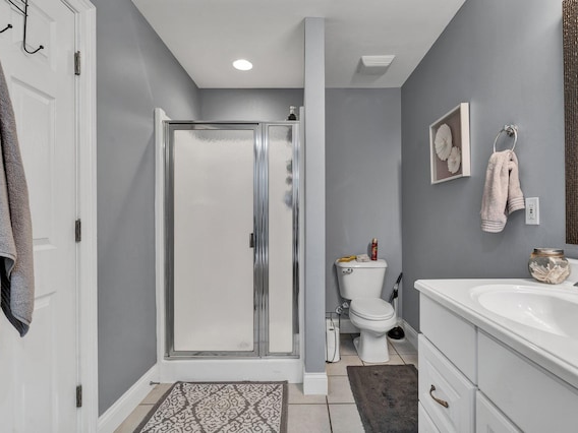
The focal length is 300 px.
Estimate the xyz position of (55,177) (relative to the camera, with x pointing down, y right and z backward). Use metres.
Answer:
(-0.17, -1.00, -1.33)

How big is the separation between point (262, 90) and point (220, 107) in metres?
0.46

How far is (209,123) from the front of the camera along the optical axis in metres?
2.16

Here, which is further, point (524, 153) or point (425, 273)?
point (425, 273)

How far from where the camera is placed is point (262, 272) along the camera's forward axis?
2172mm

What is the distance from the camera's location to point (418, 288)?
1.06 m

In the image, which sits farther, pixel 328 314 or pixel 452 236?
pixel 328 314

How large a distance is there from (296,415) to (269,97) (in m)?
2.74

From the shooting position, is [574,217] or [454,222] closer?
[574,217]

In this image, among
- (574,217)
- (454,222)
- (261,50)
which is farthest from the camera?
(261,50)

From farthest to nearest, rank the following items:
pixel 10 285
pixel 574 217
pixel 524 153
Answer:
pixel 524 153
pixel 574 217
pixel 10 285

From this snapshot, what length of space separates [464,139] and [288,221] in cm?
124

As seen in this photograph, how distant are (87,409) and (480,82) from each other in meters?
2.64

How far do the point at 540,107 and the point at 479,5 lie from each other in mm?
837

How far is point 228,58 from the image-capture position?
2.49 m

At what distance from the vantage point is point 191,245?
2193 mm

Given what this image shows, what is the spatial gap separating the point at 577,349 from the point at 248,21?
2.28 m

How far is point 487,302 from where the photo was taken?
944 millimetres

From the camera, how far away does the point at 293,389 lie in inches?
78.9

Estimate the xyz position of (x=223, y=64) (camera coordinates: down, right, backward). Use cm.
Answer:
(-130, -56, -260)

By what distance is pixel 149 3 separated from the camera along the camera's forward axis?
1.87 m

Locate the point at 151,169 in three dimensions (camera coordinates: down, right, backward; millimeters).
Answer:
(-325, -944, -2108)

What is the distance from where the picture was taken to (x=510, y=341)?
0.60 meters
